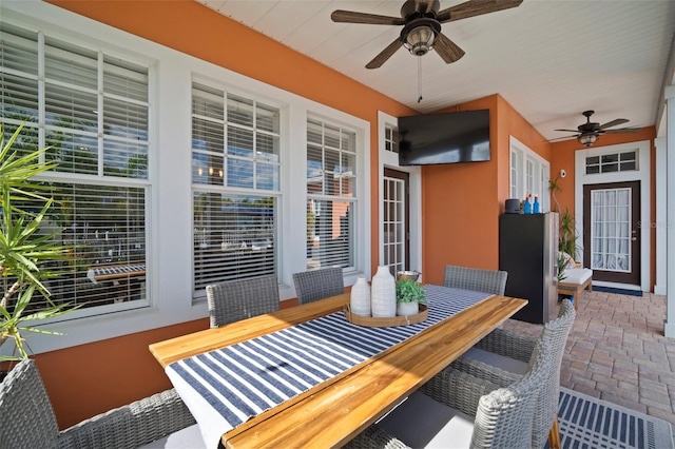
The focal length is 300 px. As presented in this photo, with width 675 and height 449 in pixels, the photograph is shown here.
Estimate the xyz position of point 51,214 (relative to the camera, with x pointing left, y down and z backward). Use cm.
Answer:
(176, -6, -187)

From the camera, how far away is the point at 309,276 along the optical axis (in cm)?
246

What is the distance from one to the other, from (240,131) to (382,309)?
202 cm

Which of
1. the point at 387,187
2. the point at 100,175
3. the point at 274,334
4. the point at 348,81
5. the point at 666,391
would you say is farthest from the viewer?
the point at 387,187

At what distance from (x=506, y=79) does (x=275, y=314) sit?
3767mm

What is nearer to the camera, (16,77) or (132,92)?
(16,77)

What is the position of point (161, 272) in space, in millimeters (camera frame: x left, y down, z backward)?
(1250, 342, -2164)

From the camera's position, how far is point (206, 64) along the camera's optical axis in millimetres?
2383

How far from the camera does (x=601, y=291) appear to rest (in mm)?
5711

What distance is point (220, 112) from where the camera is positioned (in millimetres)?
2623

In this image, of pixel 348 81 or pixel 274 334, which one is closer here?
pixel 274 334

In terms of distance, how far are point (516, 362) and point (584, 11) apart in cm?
284

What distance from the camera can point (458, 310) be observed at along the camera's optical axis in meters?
1.96

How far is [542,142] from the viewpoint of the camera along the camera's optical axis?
612 centimetres

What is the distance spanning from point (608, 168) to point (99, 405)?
8.34 m

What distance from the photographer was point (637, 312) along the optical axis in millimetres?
4379

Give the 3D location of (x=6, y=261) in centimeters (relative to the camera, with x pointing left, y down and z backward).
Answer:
(138, 16, -127)

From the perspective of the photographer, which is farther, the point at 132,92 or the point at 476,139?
the point at 476,139

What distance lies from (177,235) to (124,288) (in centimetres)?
49

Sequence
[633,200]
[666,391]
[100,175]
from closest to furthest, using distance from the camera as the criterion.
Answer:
[100,175] → [666,391] → [633,200]

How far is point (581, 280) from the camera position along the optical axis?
4.60m

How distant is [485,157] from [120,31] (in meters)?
3.91

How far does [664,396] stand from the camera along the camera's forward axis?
2.33 meters
